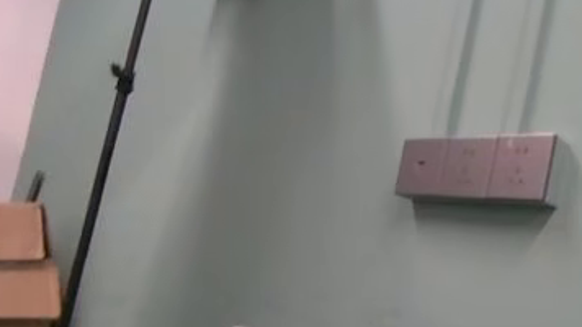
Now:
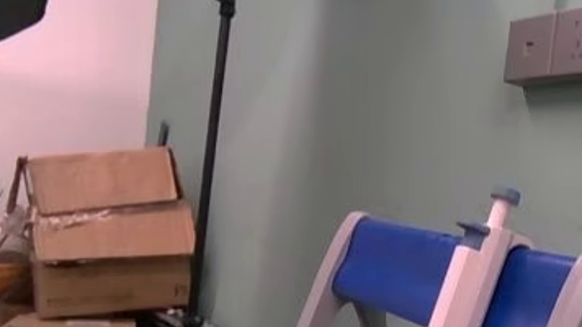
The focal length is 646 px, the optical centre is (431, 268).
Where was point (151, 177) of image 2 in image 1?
[16, 234]
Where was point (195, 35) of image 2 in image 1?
[86, 90]
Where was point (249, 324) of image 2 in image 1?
out of view
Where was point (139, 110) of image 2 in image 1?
[12, 157]
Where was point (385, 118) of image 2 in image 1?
[276, 208]
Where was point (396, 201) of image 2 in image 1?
[280, 292]
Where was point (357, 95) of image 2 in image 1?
[250, 181]
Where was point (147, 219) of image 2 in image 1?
[7, 279]
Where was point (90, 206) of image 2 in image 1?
out of view
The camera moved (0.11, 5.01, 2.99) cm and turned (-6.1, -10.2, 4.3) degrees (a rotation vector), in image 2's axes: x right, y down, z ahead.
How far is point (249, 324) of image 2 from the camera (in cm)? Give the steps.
Match in image 1: out of view, so can't triangulate
Depth by eye ≈ 166.4 cm
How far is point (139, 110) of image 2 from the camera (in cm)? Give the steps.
Match in image 1: (12, 157)
Lens distortion: small
Without the rotation = (12, 157) rotated by (6.1, 10.2, -4.3) degrees = (145, 124)
Parallax in y = 124 − 110 = 14 px
Pixels from centre = 124 − 268 = -144 px
Depth = (focal length × move down − pixels from centre × move ahead) ÷ parallax = (646 × 5.01 − (-144) × 2.99) ÷ 14 = (3236.46 − (-430.56)) ÷ 14 = 3667.02 ÷ 14 = 261.9 cm
